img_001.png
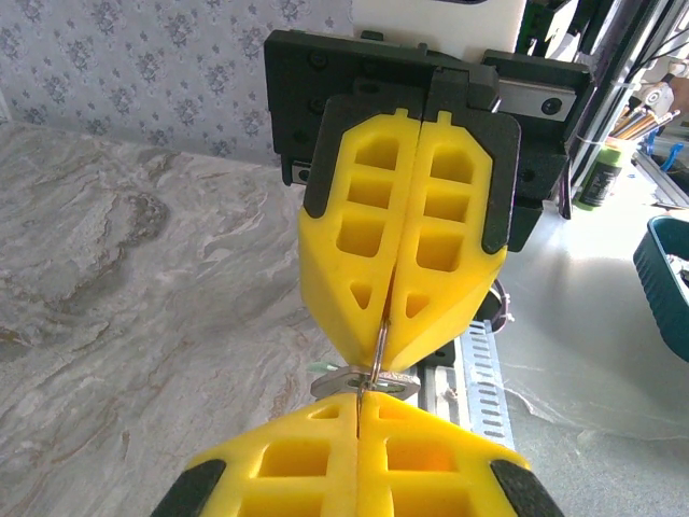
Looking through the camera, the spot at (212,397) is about 0.37 m away.
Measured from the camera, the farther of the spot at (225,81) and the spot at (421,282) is the spot at (225,81).
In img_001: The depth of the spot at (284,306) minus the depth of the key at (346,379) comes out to 0.37 m.
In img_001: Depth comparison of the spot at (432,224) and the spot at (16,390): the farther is the spot at (16,390).
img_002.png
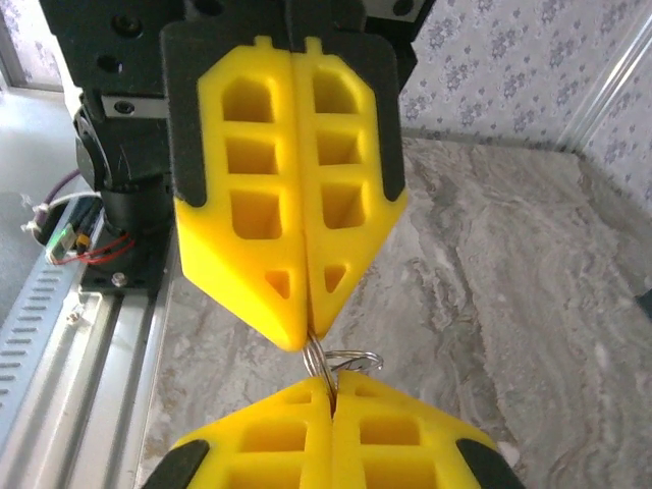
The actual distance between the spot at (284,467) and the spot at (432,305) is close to 0.40 m.
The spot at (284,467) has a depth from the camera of 0.06 m.
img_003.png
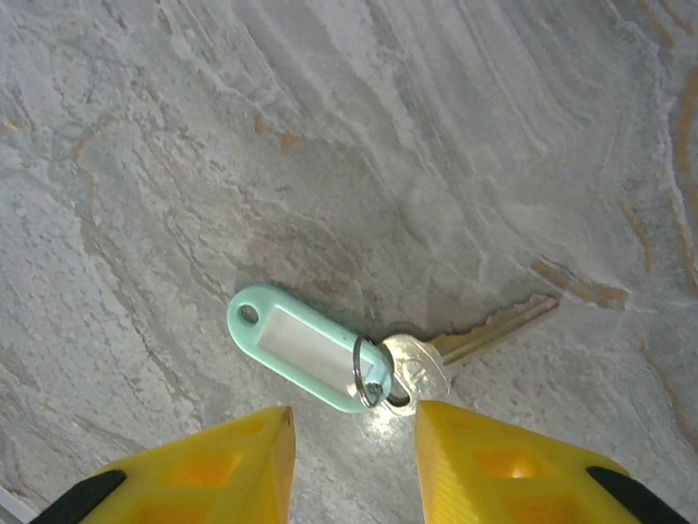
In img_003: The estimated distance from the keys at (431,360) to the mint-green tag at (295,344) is 0.04 m.
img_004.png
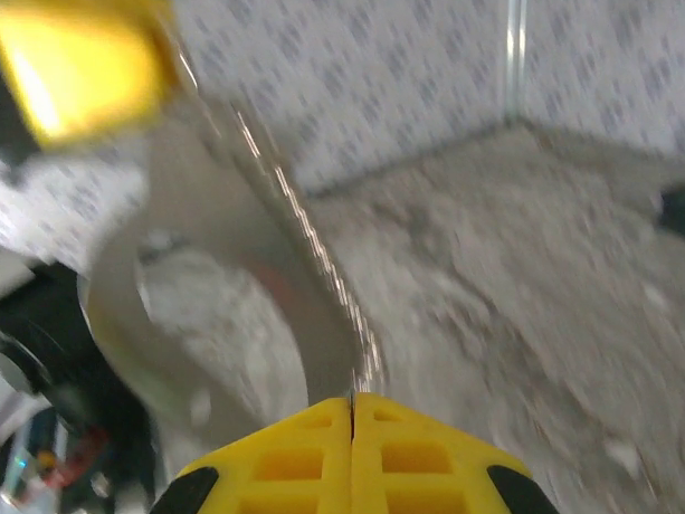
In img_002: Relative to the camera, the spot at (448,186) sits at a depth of 0.61 m.
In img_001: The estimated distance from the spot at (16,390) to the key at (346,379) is 0.39 m.
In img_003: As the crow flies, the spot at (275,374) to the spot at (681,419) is 0.11 m.
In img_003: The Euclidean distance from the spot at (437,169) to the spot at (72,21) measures 0.09 m.
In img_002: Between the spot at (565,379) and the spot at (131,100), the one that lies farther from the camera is the spot at (565,379).
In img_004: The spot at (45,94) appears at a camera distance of 0.11 m.
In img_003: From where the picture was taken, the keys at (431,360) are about 0.11 m away.
